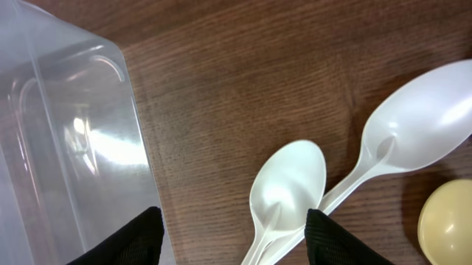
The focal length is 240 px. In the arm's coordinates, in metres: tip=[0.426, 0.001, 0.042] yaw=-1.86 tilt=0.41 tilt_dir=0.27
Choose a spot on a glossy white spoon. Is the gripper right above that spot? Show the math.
Glossy white spoon: at (418, 125)
Where the gripper would land: (252, 183)
Offset right in the picture: about 0.083 m
Offset up in the picture: about 0.037 m
Picture right, in the arm's axes = (cos(yaw), sin(yaw)) = (cos(-1.86), sin(-1.86)) = (-0.285, -0.958)
Picture up, in the arm's axes = (-sin(yaw), cos(yaw)) = (0.958, -0.285)
Move = offset right * picture right + offset up * picture up = 0.083 * (-0.285, -0.958) + 0.037 * (0.958, -0.285) = (0.012, -0.090) m
New position = tip + move = (0.426, 0.001) + (0.012, -0.090) = (0.438, -0.089) m
Length of the move = sqrt(0.012^2 + (-0.090)^2) = 0.091 m
Lined up (within 0.02 m)? 0.091 >= 0.02, so no
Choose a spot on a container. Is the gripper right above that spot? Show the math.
Container: at (77, 183)
Where the gripper would land: (252, 183)
Offset right in the picture: about -0.134 m
Offset up in the picture: about -0.013 m
Picture right, in the arm's axes = (cos(yaw), sin(yaw)) = (cos(-1.86), sin(-1.86)) = (-0.285, -0.958)
Picture up, in the arm's axes = (-sin(yaw), cos(yaw)) = (0.958, -0.285)
Move = offset right * picture right + offset up * picture up = -0.134 * (-0.285, -0.958) + (-0.013) * (0.958, -0.285) = (0.026, 0.132) m
New position = tip + move = (0.426, 0.001) + (0.026, 0.132) = (0.452, 0.133) m
Length of the move = sqrt(0.026^2 + 0.132^2) = 0.135 m
Lined up (within 0.02 m)? 0.135 >= 0.02, so no
